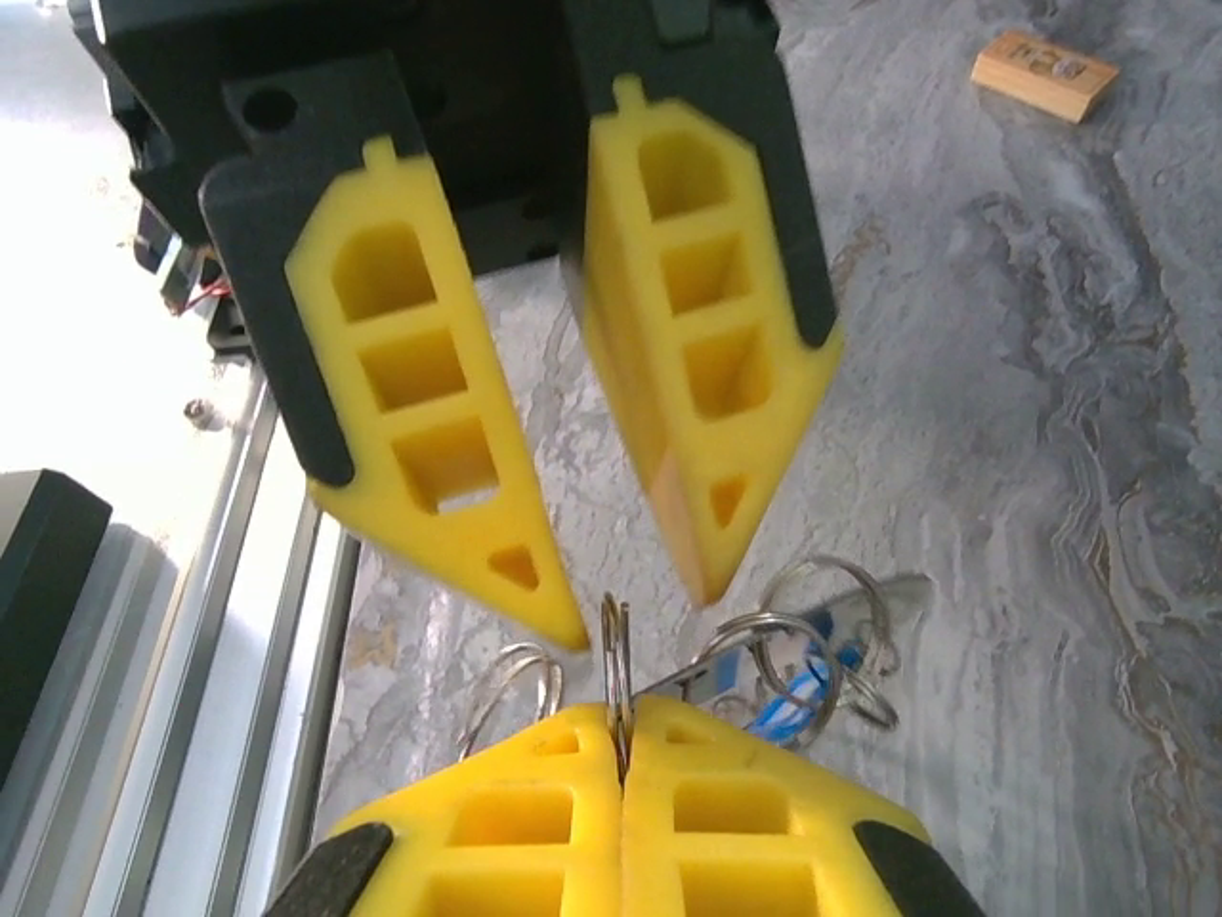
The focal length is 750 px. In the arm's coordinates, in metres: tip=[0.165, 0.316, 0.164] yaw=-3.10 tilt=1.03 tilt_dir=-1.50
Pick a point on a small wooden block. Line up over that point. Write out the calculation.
Small wooden block: at (1041, 75)
Where the gripper would land: (652, 862)
Gap right in the image ≈ 0.207 m
Gap up in the image ≈ 0.331 m
Image right, in the arm's axes = (cos(yaw), sin(yaw)) = (cos(-3.10), sin(-3.10)) = (-0.999, -0.042)
Image up, in the arm's axes = (-sin(yaw), cos(yaw)) = (0.042, -0.999)
Move = gap right × image right + gap up × image up = 0.207 × (-0.999, -0.042) + 0.331 × (0.042, -0.999) = (-0.193, -0.339) m
New position = tip + move = (0.165, 0.316) + (-0.193, -0.339) = (-0.028, -0.023) m
Length of the move = √((-0.193)² + (-0.339)²) = 0.390 m
Lined up before the move (within 0.02 m)? 0.390 ≥ 0.02, so no
